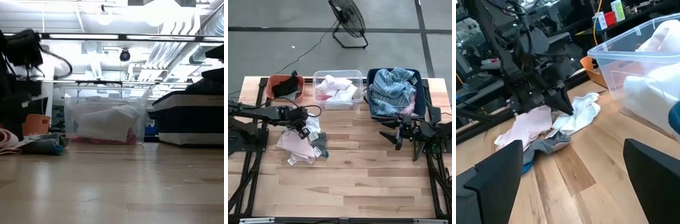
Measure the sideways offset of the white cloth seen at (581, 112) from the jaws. Right: 0.049 m
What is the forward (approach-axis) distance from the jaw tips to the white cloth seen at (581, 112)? 0.378 m
